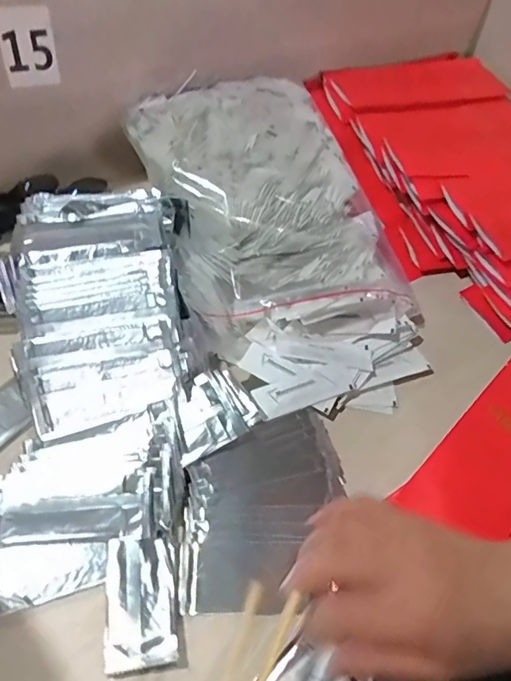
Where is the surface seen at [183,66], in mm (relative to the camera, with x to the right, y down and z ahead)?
(-113, -428, 757)

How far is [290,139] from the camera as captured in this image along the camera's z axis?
0.53 meters

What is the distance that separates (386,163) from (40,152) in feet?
1.32

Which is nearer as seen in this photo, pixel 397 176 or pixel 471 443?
pixel 471 443

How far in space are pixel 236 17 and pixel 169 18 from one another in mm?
105

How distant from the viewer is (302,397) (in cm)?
43.5

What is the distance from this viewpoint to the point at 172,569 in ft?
1.16

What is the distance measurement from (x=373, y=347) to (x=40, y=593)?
34.4cm

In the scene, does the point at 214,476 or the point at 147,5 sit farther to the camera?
the point at 147,5

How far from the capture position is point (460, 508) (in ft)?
1.22

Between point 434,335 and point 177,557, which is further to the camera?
point 434,335

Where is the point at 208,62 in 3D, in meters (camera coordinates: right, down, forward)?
(-0.072, -0.430, 0.748)

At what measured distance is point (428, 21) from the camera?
0.75 metres

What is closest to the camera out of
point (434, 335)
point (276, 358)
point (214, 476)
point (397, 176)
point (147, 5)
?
point (214, 476)

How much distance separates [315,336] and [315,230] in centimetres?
10.5

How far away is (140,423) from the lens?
1.300 ft

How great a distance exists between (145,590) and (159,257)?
25.9 cm

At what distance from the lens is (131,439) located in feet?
1.28

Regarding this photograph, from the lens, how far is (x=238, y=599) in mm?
348

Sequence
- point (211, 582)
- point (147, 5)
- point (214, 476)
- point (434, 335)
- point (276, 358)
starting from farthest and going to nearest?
point (147, 5) → point (434, 335) → point (276, 358) → point (214, 476) → point (211, 582)

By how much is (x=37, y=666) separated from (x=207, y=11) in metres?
0.80

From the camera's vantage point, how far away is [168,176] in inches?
19.18

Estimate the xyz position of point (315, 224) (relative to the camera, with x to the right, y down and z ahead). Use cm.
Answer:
(6.0, -11.7, 48.6)
